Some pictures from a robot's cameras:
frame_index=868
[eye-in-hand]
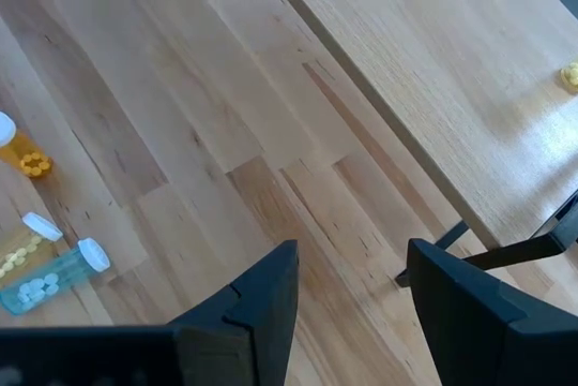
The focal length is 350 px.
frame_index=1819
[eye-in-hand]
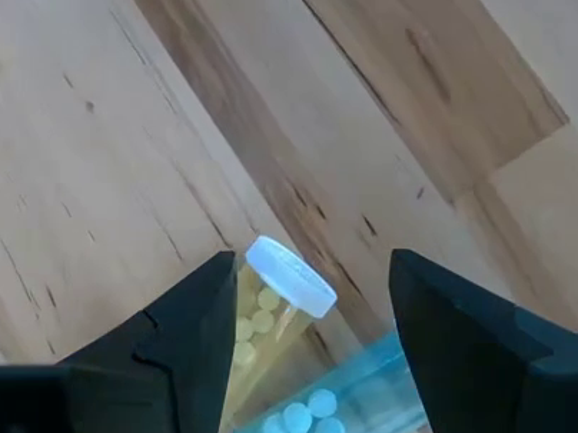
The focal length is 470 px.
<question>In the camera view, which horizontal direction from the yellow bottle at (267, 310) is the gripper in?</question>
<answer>right</answer>
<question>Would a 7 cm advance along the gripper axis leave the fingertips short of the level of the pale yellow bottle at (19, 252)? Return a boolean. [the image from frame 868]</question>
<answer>true</answer>
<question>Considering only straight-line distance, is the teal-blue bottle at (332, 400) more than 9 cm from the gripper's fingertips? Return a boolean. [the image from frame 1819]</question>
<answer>false</answer>
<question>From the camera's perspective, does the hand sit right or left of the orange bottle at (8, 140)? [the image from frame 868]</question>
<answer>right</answer>
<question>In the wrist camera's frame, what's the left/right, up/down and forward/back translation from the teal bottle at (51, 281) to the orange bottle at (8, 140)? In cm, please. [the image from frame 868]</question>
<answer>left: 1.2 cm, up: 10.0 cm and back: 2.2 cm</answer>
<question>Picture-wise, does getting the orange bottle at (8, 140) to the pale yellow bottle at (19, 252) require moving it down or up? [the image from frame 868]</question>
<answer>down</answer>
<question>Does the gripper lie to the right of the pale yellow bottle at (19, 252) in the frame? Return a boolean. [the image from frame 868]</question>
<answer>true</answer>
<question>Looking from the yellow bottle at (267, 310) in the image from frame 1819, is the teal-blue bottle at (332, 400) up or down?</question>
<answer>down</answer>
